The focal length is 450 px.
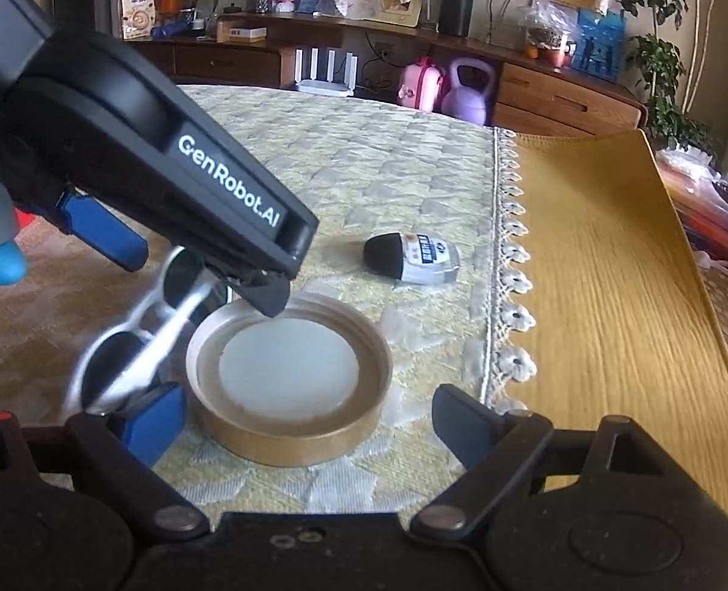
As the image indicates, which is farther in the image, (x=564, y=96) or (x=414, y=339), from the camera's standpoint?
(x=564, y=96)

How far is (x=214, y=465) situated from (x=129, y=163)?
0.111 metres

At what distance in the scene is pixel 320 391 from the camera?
139 millimetres

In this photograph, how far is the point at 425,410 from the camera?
0.181 meters

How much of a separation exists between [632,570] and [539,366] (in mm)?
174

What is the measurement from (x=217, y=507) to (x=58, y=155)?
118mm

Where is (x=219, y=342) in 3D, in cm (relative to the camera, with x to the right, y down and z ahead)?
(-5.0, 1.7, 15.2)

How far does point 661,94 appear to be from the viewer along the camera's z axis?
1.219 metres

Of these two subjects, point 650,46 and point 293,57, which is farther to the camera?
point 293,57

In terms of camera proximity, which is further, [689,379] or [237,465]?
[689,379]

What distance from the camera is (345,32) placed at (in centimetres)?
160.4

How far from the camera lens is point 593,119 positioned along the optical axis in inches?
49.74

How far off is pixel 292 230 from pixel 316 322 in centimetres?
5.7

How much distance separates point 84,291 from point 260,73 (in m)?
1.702

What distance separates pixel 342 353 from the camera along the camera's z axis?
0.152m

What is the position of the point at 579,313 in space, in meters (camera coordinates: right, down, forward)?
(0.128, 0.011, 0.247)

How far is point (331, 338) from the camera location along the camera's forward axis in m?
0.156

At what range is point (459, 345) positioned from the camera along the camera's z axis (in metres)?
0.213

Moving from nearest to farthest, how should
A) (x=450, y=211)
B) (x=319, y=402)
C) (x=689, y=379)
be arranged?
1. (x=319, y=402)
2. (x=689, y=379)
3. (x=450, y=211)

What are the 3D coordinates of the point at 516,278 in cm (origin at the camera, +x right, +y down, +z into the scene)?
(9.3, -1.0, 26.4)

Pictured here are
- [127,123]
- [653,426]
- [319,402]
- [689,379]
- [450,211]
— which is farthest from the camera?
[450,211]

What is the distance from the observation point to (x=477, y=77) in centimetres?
142.0

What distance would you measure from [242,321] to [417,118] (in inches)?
16.07
